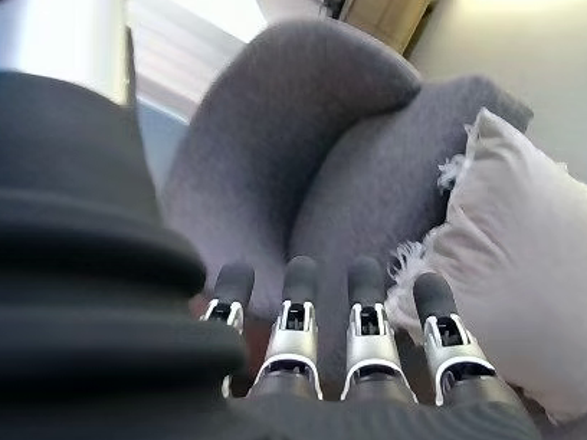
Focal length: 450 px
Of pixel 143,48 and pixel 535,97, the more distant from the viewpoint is pixel 143,48.
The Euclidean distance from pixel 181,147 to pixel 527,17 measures 3.8 feet.
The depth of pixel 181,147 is 4.3 feet.
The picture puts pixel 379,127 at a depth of 3.4 feet.
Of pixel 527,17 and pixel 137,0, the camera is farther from pixel 137,0.
